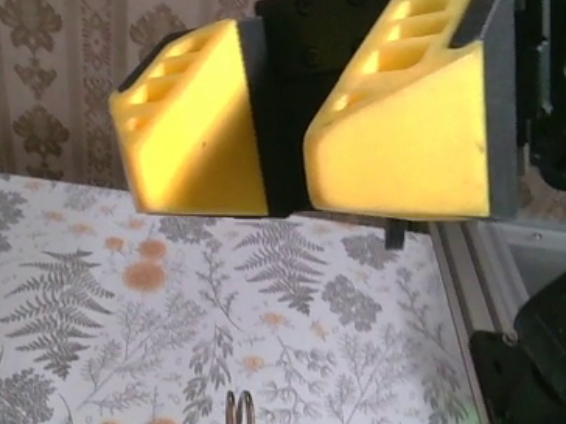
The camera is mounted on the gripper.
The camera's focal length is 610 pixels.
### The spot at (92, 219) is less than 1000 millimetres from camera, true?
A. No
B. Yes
B

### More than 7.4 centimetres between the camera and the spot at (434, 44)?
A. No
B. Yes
B

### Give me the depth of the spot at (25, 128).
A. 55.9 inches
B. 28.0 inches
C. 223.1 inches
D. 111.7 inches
B

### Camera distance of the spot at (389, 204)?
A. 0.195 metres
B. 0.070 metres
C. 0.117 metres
C

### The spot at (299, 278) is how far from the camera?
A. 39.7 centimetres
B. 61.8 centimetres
B

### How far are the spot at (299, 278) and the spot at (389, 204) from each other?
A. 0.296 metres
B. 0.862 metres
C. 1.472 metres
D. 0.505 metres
D

